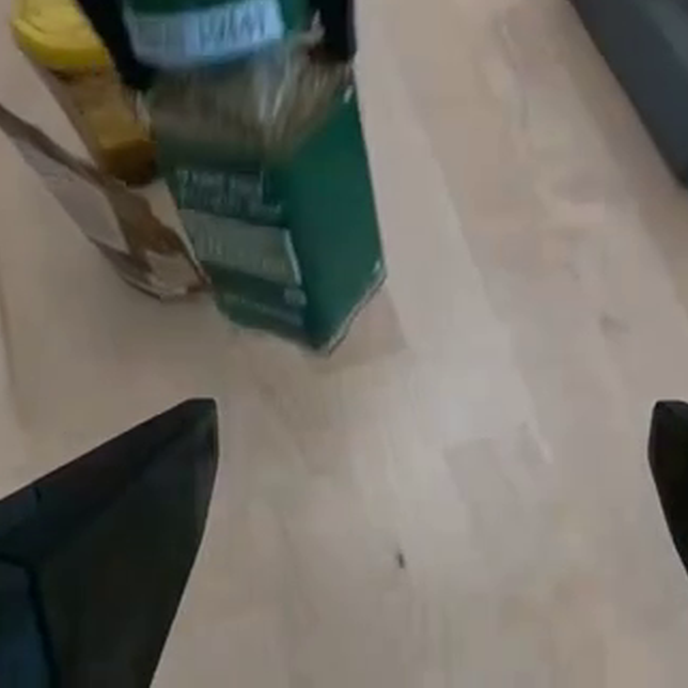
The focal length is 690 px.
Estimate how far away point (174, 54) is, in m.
0.15
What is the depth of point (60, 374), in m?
0.33
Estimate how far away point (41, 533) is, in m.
0.06
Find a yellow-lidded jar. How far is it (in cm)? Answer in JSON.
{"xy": [54, 35], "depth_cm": 27.2}
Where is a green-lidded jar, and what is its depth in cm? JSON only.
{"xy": [263, 163], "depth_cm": 16.4}
